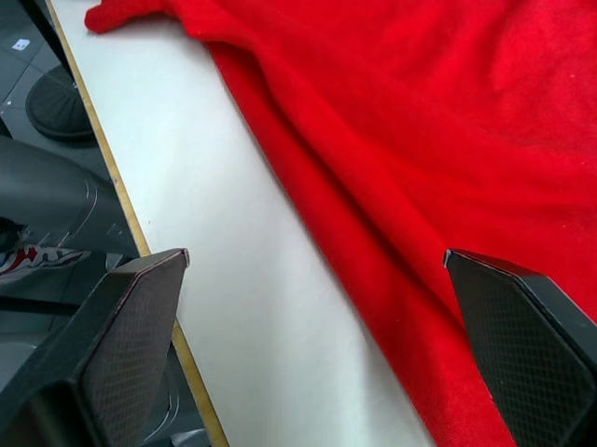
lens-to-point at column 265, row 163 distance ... 17 cm.
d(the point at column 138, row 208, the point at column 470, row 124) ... 15 cm.
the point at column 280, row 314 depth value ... 14 cm.
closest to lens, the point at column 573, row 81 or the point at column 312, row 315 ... The point at column 312, row 315.
